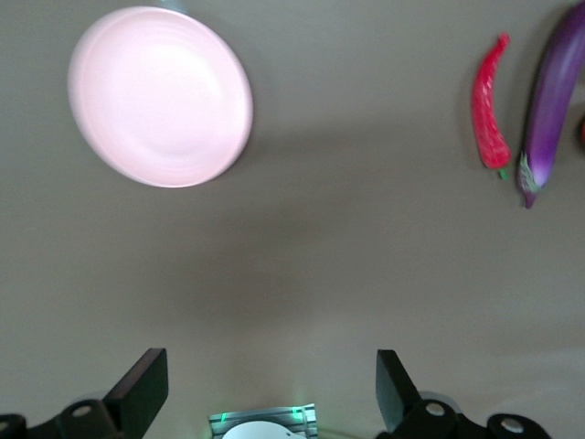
Question: Need depth of pixel (x=437, y=69) from the camera. Round it.
Answer: Approx. 0.43 metres.

Question: So how far away from us is the pink plate at pixel (x=160, y=97) in this picture? Round it.
Answer: Approx. 0.42 metres.

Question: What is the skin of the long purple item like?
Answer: Smooth and glossy

Question: Okay, pixel (x=37, y=122) versus pixel (x=385, y=342): which one's closer to the camera?
Answer: Pixel (x=37, y=122).

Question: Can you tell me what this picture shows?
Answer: A robot gripper's black fingers reach over a grey surface holding a pale pink plate, a red chili pepper and a purple eggplant.

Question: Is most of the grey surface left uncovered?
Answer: Yes, it is mostly bare.

